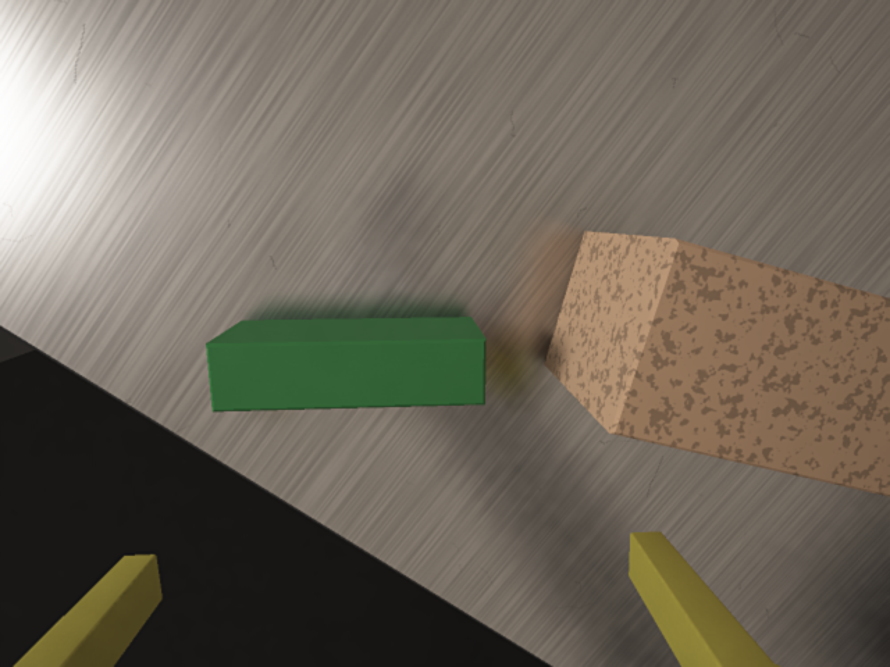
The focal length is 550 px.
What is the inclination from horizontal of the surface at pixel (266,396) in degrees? 0
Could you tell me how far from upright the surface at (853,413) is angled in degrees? 90
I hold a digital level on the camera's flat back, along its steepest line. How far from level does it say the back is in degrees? 13
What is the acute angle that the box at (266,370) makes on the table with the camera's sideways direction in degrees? 0
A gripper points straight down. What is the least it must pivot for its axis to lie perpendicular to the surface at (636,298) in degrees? 90
